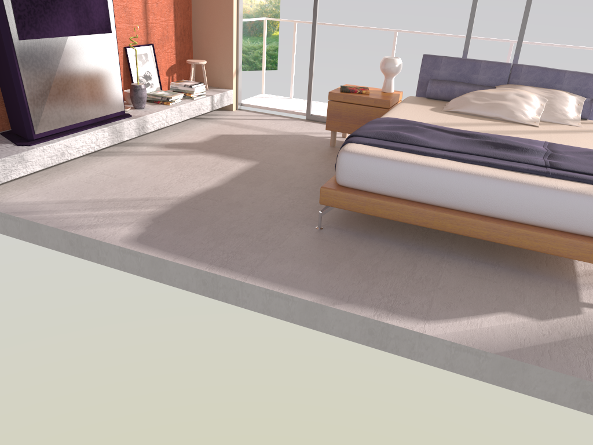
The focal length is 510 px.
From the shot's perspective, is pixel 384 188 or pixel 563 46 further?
pixel 563 46

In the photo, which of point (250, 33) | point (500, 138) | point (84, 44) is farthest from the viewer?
point (250, 33)

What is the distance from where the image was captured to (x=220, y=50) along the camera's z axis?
20.7ft

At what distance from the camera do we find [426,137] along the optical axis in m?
3.60

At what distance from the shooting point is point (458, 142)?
11.5 feet

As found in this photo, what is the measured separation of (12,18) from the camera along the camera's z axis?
12.0 feet

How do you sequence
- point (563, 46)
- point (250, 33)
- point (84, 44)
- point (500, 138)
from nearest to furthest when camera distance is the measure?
1. point (500, 138)
2. point (84, 44)
3. point (563, 46)
4. point (250, 33)

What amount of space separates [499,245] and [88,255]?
2704mm

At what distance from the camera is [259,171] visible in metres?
4.53

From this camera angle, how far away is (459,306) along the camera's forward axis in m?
2.76

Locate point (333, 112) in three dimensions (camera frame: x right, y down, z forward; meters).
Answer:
(0.37, -1.10, 5.16)

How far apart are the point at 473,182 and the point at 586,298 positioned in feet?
2.98

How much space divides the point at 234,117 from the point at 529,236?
4123 mm

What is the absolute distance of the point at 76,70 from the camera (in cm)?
424

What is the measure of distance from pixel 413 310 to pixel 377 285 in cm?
28

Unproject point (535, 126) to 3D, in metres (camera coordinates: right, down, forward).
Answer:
(1.98, -0.80, 4.25)

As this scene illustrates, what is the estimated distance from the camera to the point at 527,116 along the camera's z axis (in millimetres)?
4324

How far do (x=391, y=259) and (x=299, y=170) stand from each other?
1.68 metres

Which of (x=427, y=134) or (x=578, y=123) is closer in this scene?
(x=427, y=134)

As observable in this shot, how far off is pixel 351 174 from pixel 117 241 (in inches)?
60.5

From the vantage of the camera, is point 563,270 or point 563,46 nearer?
point 563,270

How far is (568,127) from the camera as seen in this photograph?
4282mm

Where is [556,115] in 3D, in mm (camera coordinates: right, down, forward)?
(2226, -916, 4401)
